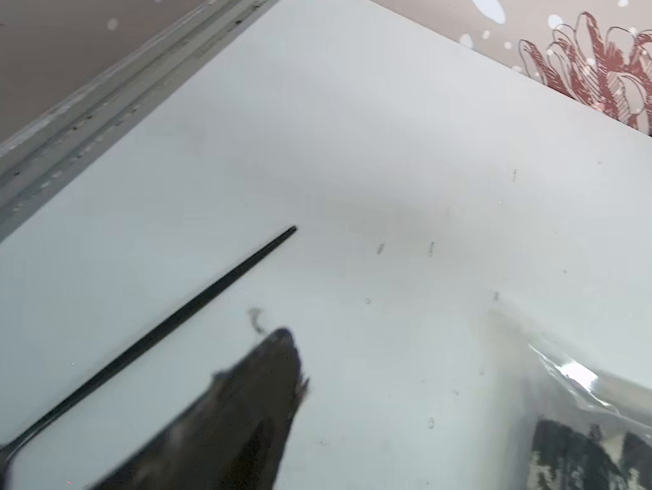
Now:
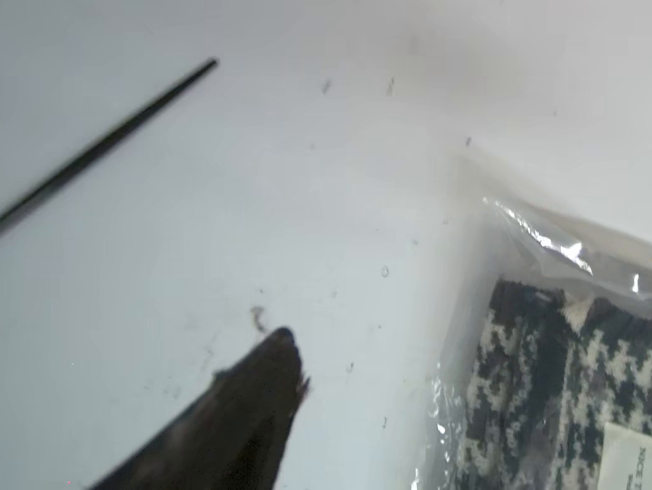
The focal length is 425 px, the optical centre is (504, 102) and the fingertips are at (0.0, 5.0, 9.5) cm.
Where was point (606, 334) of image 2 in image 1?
[641, 475]
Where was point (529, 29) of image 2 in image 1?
[538, 202]
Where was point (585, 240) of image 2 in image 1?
[607, 388]
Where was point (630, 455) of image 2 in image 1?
out of view
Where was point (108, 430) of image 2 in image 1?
out of view
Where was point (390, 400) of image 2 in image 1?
out of view
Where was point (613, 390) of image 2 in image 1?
out of view
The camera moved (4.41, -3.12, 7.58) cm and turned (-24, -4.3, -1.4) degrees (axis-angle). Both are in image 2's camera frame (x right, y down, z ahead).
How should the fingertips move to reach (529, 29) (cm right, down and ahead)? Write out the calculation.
In image 1: (538, 202)
Lens distortion: small
Without the rotation = (538, 202) rotated by (24, 4.3, 1.4) degrees = (570, 22)
Parallax in x = 570 - 529 = 41 px
Pixels from centre = 570 - 504 = 66 px
Depth = (focal length × move right - pixels from centre × move ahead) / parallax = (425 × 4.41 - 66 × 7.58) / 41 = (1874.25 - 500.28) / 41 = 1373.97 / 41 = 33.5 cm
Right of the camera ≈ 2.0 cm
Down from the camera ≈ -5.4 cm
From the fingertips = (right, down, depth) - fingertips = (2.0, -5.4, 33.5) - (0.0, 5.0, 9.5) = (2.0, -10.4, 24.0) cm
Between the fingers? no
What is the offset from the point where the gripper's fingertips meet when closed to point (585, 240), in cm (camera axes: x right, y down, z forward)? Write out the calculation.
In image 1: (607, 388)
Lens distortion: small, but non-square pixels can throw off triangulation
Estimated depth ≈ 30.2 cm
Right of the camera ≈ 5.8 cm
Down from the camera ≈ 9.1 cm
From the fingertips = (right, down, depth) - fingertips = (5.8, 9.1, 30.2) - (0.0, 5.0, 9.5) = (5.8, 4.1, 20.7) cm
Between the fingers? no
